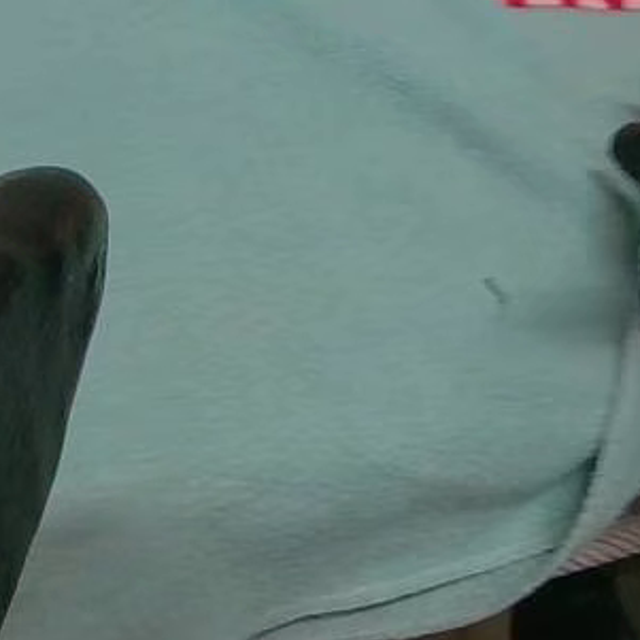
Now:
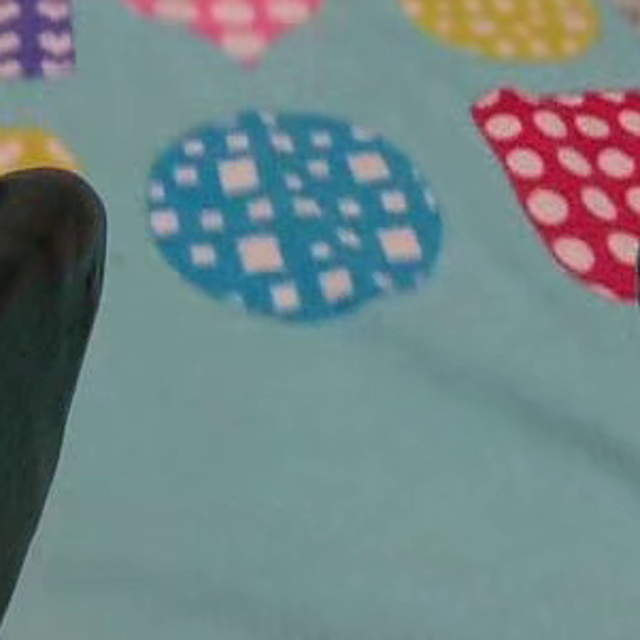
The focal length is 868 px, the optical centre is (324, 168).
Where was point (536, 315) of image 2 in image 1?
[422, 8]
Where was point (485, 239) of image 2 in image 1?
out of view
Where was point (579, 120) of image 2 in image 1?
out of view
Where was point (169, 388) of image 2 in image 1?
[15, 26]
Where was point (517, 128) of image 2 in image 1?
out of view
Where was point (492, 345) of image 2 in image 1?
[373, 29]
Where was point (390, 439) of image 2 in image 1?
[258, 102]
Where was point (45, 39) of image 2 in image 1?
out of view
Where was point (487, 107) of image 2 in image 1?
out of view
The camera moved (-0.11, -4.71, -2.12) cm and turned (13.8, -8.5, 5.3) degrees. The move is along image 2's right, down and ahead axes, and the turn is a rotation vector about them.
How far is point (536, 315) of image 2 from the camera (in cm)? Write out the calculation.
In image 1: (422, 8)
Lens distortion: small
Corrected for the turn = (422, 8) rotated by (-13.8, 8.5, -5.3) degrees = (547, 203)
Disparity in y = 203 - 315 = -112 px
Pixels from centre = 203 - 168 = 35 px
Depth = (focal length * move down - pixels from centre * move ahead) / disparity = (868 * (-4.71) - 35 * (-2.12)) / (-112) = (-4088.28 - (-74.2)) / (-112) = -4014.08 / (-112) = 35.8 cm
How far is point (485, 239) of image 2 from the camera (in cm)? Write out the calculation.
In image 1: out of view, so can't triangulate
Depth ~ 38.5 cm
